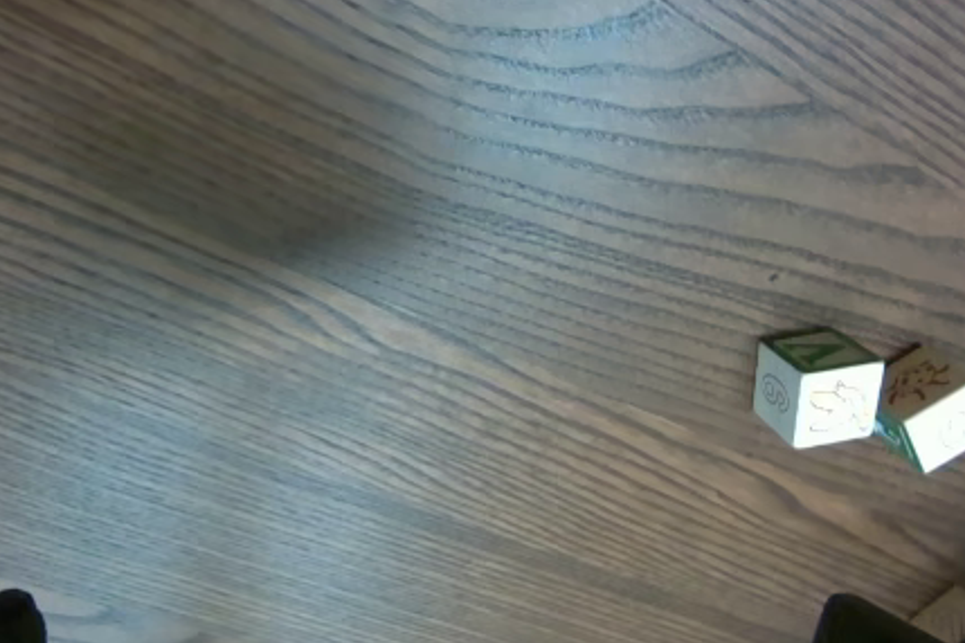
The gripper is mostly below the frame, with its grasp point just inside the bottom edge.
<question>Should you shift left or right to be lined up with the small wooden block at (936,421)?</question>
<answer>Right</answer>
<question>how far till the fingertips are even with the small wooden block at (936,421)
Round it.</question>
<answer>Roughly 16 cm</answer>
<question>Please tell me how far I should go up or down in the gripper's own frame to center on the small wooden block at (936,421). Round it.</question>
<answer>6 cm down</answer>
